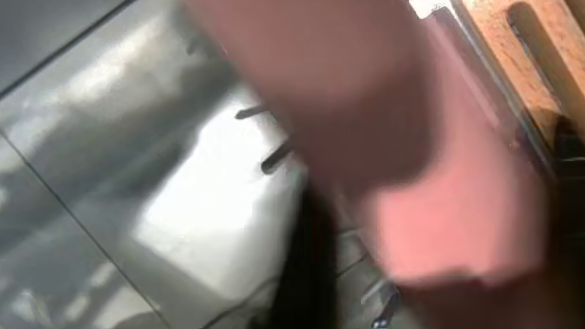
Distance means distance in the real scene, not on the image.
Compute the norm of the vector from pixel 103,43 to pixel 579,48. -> Approx. 65.6 centimetres
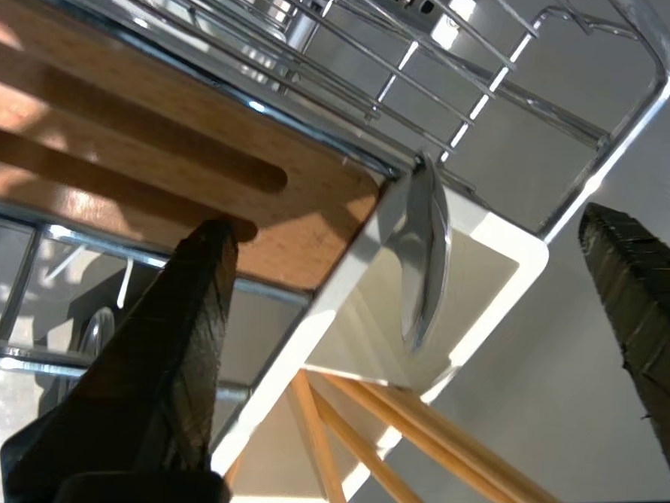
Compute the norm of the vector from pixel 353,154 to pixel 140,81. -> Approx. 5.3 centimetres
